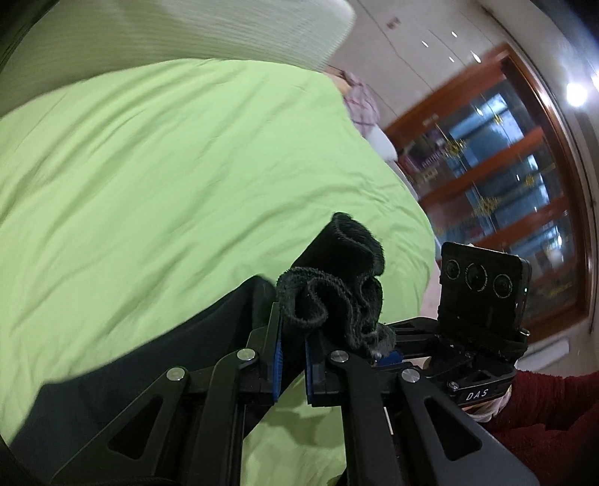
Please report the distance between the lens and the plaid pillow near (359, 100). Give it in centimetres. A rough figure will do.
110 centimetres
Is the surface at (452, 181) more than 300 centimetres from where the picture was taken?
no
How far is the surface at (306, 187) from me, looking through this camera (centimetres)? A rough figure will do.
39 centimetres
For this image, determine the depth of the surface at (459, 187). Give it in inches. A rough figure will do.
77 inches
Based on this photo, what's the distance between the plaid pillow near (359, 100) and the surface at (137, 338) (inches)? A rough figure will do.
56 inches
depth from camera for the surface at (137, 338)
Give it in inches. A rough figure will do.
7 inches
